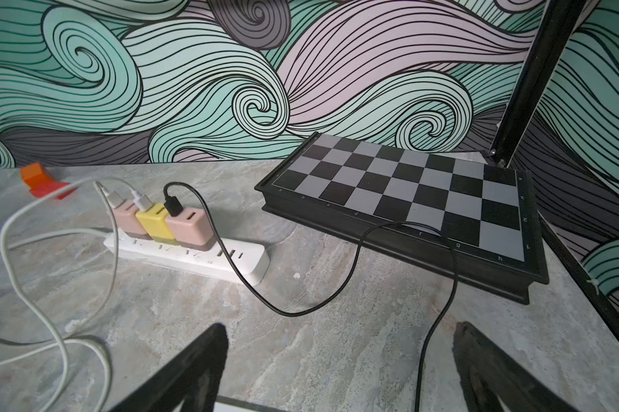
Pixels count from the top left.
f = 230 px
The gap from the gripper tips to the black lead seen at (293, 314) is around 6.7 in.
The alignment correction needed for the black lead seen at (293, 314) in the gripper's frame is 1.8 in left and 4.8 in down.
